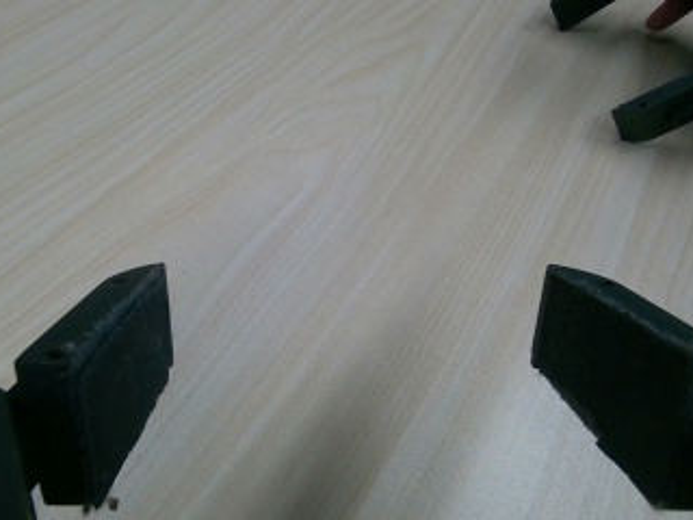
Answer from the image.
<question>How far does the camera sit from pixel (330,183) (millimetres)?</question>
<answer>201 mm</answer>
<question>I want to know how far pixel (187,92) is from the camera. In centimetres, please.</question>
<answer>22.0 cm</answer>
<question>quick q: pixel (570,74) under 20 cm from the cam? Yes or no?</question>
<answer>no</answer>
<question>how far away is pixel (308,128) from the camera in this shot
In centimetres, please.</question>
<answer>21.7 cm</answer>
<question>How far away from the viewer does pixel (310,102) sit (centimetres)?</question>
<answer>22.7 cm</answer>
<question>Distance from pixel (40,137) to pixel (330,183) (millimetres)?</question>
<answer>127 mm</answer>
